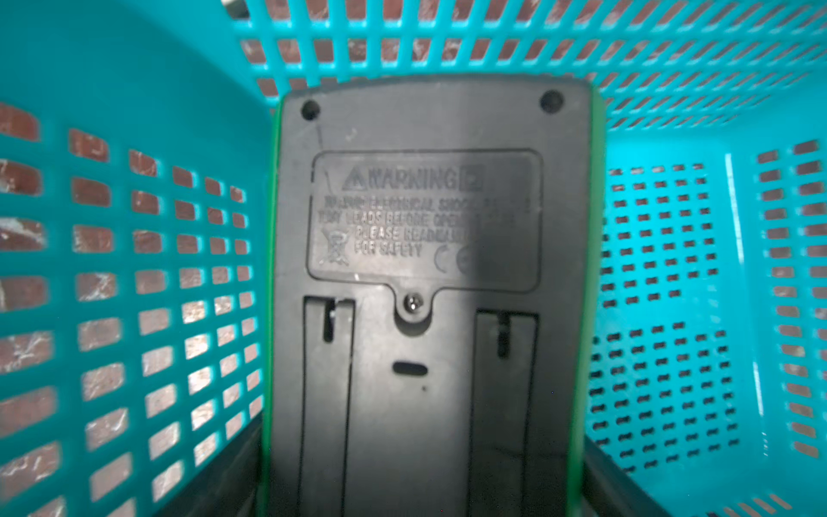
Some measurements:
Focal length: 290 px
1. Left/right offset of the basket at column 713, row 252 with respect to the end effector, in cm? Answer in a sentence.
The left-right offset of the basket at column 713, row 252 with respect to the end effector is 19.0 cm to the right.
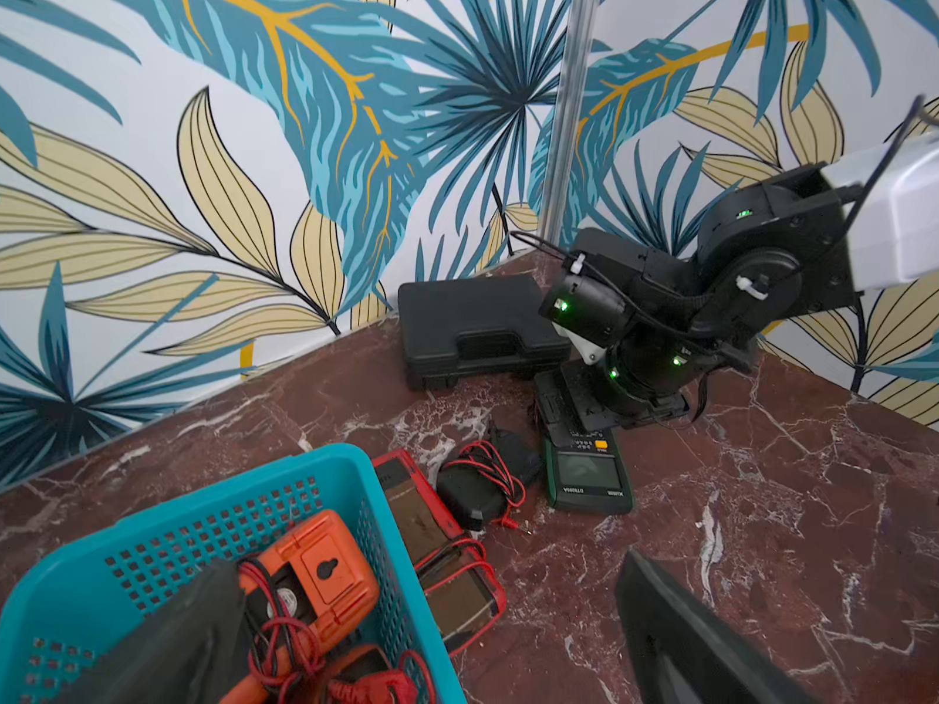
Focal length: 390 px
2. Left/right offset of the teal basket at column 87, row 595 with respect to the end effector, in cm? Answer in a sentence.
The left-right offset of the teal basket at column 87, row 595 with respect to the end effector is 26.4 cm to the left.
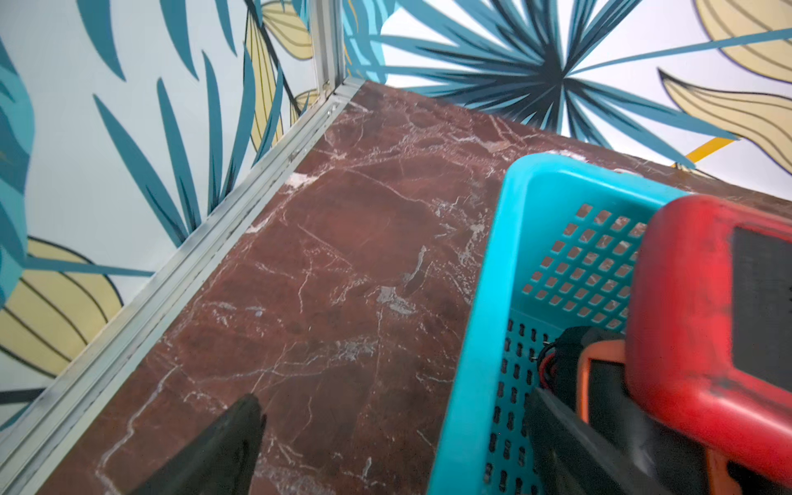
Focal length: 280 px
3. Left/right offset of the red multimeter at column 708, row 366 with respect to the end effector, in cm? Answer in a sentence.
The left-right offset of the red multimeter at column 708, row 366 with respect to the end effector is 9.5 cm to the right.
